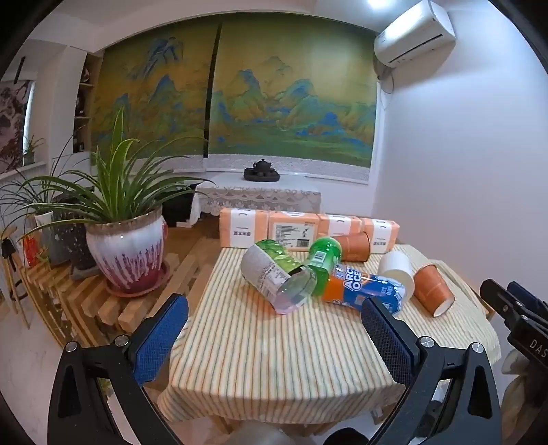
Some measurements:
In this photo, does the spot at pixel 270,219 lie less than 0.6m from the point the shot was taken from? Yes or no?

yes

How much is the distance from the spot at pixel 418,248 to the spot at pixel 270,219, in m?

1.223

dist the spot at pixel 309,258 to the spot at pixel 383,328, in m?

0.274

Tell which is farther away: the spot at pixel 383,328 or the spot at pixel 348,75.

spot at pixel 348,75

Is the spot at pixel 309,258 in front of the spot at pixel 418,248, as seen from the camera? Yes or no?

yes

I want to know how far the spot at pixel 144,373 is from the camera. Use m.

0.055

